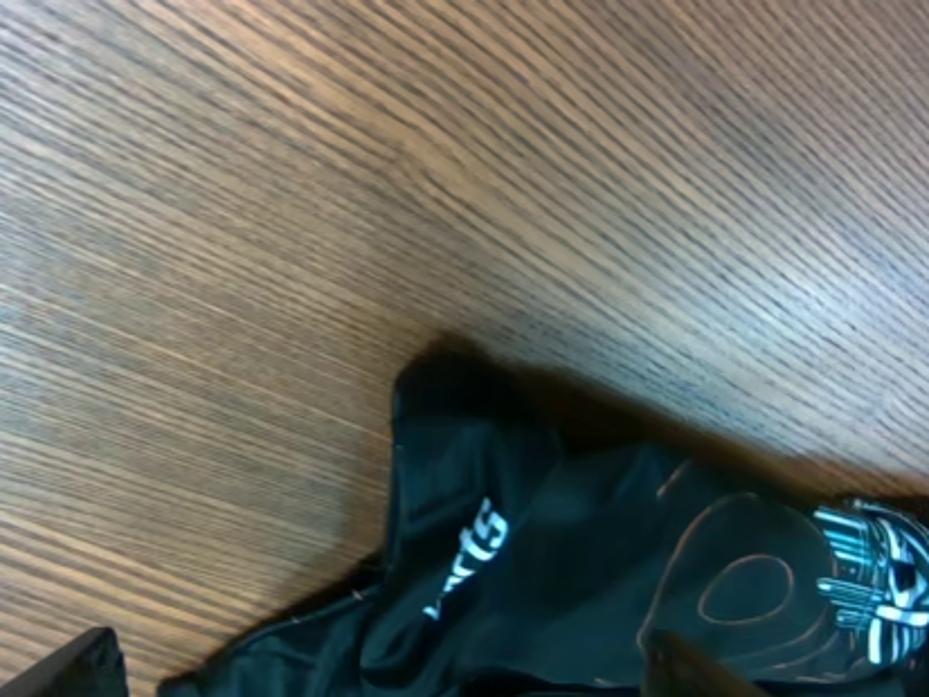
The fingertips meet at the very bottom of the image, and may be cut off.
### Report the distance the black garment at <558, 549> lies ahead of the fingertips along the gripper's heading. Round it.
0.08m or so.

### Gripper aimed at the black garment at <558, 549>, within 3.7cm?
nope

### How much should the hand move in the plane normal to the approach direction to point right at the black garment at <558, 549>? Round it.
Move 0.04m right and 0.04m down.

